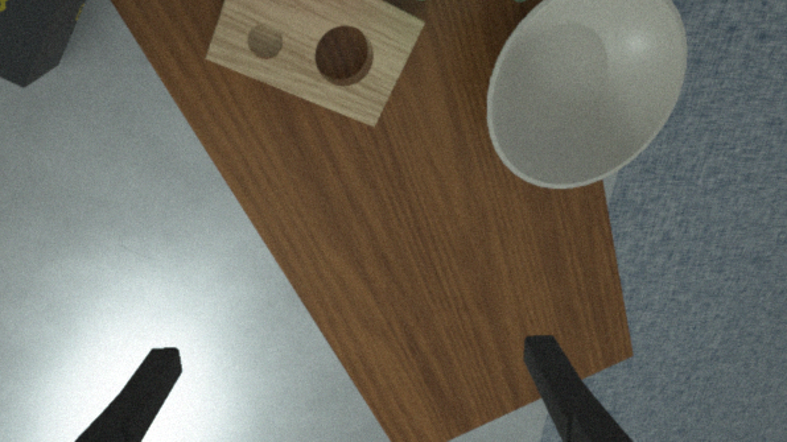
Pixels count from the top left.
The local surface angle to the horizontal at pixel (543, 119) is 0 degrees.
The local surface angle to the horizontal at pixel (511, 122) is 40 degrees.
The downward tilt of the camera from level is 57 degrees.
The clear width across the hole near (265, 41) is 0.02 m.
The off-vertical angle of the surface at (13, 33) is 90 degrees.
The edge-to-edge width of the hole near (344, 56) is 0.03 m.
